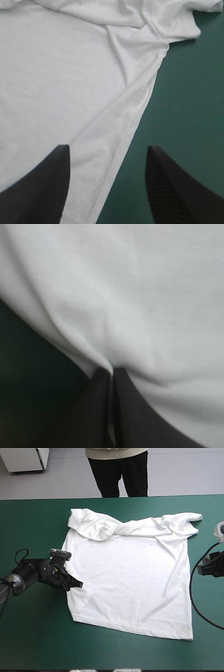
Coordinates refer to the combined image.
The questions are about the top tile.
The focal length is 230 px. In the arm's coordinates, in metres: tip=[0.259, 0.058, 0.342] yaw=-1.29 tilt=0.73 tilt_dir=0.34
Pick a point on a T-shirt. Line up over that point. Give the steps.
T-shirt: pixel (27, 84)
Where the gripper would land: (114, 180)
Offset right in the image ≈ -0.162 m
Offset up in the image ≈ 0.167 m
Image right, in the arm's axes = (cos(yaw), sin(yaw)) = (cos(-1.29), sin(-1.29)) = (0.277, -0.961)
Image up, in the arm's axes = (-sin(yaw), cos(yaw)) = (0.961, 0.277)
Move = offset right × image right + offset up × image up = -0.162 × (0.277, -0.961) + 0.167 × (0.961, 0.277) = (0.116, 0.202) m
Goal = tip + move = (0.259, 0.058) + (0.116, 0.202) = (0.375, 0.260) m
Distance to move = √(0.116² + 0.202²) = 0.233 m
Lined up before the move (within 0.02 m)? 0.233 ≥ 0.02, so no
